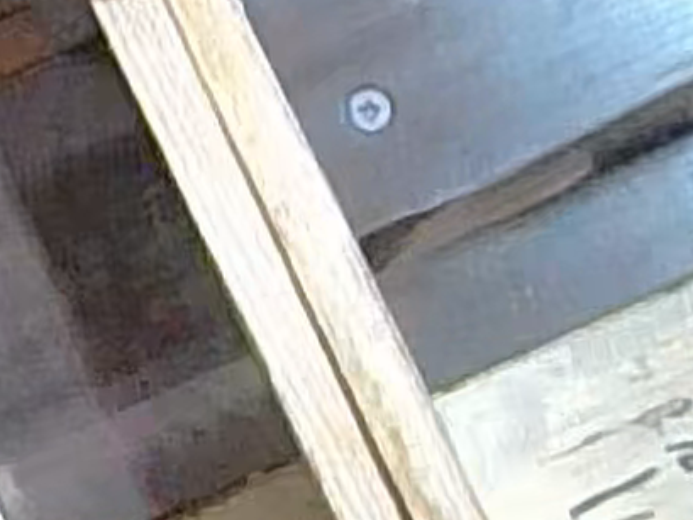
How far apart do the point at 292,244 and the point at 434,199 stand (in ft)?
0.24

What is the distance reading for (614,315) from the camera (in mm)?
443

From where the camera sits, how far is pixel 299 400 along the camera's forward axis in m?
0.39

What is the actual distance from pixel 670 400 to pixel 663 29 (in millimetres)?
124

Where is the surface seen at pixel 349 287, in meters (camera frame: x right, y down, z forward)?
(0.001, 0.008, 0.384)

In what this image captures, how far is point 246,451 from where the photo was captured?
425 mm

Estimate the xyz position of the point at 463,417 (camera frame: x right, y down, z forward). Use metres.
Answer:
(0.037, 0.050, 0.425)

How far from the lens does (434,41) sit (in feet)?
1.49

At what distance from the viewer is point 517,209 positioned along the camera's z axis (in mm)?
444

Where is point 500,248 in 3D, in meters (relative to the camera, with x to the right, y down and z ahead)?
(0.050, -0.004, 0.442)

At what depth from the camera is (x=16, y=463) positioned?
418mm

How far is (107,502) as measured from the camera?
420mm

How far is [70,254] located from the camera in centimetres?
43.2

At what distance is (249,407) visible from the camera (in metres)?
0.43
